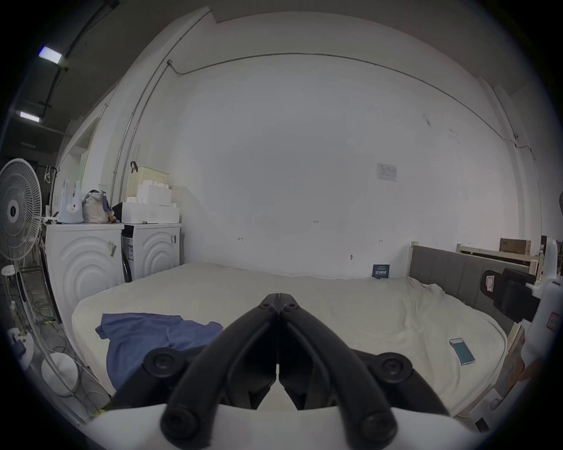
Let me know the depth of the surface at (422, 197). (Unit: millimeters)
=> Roughly 1252 mm
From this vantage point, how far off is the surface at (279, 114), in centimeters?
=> Roughly 142 cm
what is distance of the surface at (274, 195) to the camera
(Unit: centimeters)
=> Roughly 142 cm
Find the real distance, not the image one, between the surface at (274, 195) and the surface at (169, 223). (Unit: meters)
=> Roughly 0.99 m
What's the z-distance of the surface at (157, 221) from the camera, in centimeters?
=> Roughly 112 cm
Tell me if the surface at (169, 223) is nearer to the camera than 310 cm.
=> Yes
